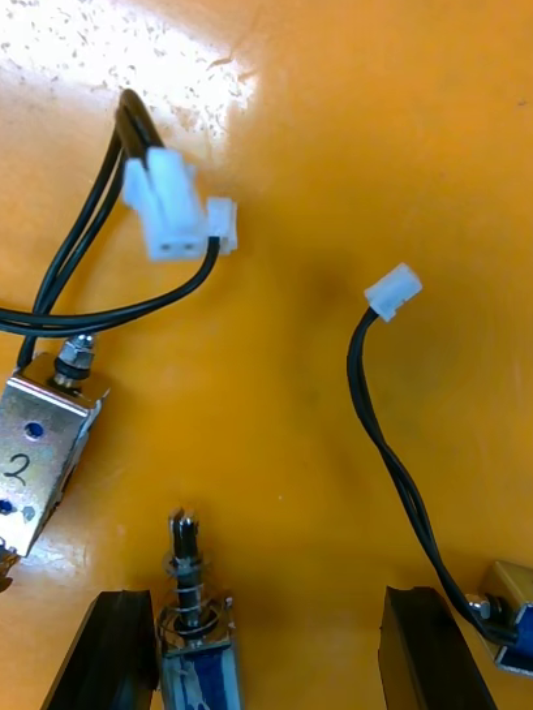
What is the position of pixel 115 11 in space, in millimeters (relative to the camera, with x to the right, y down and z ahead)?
(-23, -53, 80)

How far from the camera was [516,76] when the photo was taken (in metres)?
0.084

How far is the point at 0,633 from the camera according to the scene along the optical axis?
0.356 ft

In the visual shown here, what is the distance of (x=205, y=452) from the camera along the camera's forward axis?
0.099 m

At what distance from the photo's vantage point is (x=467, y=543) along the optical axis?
0.106m

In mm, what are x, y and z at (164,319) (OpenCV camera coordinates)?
(-18, -6, 92)

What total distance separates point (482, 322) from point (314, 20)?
58mm

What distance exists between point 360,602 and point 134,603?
0.155ft

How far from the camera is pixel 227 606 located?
0.336 feet

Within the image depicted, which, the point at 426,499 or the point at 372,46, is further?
the point at 426,499

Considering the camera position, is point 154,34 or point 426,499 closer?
point 154,34

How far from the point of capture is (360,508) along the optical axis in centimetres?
10.3

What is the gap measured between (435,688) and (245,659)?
5.1cm

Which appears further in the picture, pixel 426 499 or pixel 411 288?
pixel 426 499

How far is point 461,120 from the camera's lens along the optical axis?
0.280 ft

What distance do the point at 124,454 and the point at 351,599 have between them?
2.26 inches

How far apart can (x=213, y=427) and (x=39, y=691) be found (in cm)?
7.5

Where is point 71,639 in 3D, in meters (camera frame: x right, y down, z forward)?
(-0.042, 0.062, 0.109)

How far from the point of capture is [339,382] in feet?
0.315

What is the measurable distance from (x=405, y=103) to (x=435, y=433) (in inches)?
2.34

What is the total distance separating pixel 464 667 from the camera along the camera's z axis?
7.7 cm
